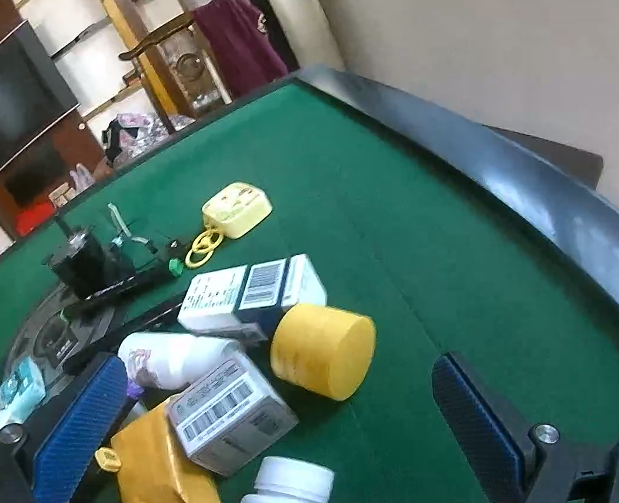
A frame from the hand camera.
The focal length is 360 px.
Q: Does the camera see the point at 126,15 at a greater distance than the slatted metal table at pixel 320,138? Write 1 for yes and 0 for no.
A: no slatted metal table in view
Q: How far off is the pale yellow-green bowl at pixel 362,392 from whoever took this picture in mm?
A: not in view
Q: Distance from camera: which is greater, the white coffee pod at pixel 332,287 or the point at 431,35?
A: no white coffee pod in this image
